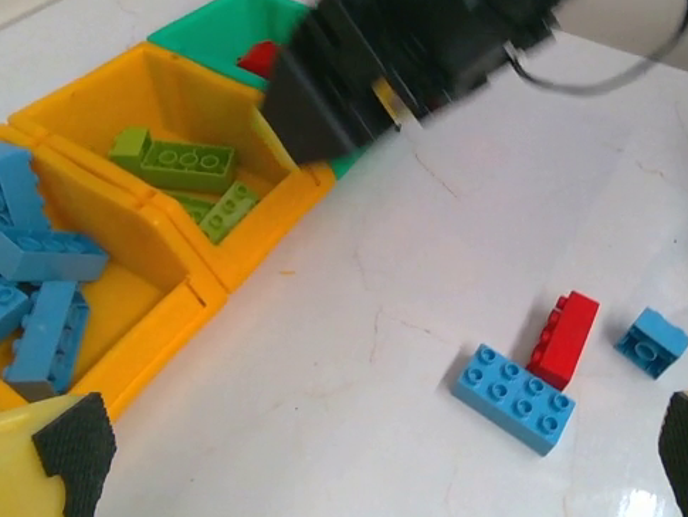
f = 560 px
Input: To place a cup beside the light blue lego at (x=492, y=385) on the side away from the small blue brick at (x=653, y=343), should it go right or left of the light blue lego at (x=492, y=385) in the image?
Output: left
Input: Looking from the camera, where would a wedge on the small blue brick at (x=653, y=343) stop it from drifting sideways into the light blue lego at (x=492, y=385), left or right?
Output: left
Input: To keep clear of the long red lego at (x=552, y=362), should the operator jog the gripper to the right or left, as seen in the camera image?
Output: left
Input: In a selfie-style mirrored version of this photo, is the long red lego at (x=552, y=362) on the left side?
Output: yes
